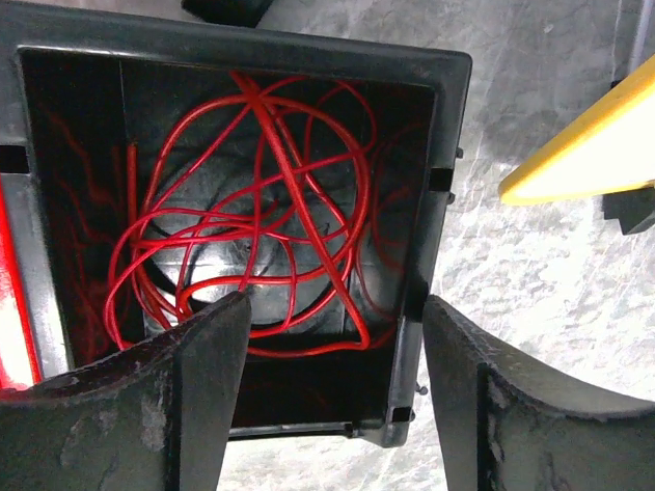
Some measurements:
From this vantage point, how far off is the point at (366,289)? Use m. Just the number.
0.192
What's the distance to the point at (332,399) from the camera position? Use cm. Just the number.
21.7
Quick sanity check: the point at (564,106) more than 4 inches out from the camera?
Yes.
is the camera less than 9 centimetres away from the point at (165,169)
No.
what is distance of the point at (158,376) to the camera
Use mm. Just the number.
83
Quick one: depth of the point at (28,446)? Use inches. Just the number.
2.0
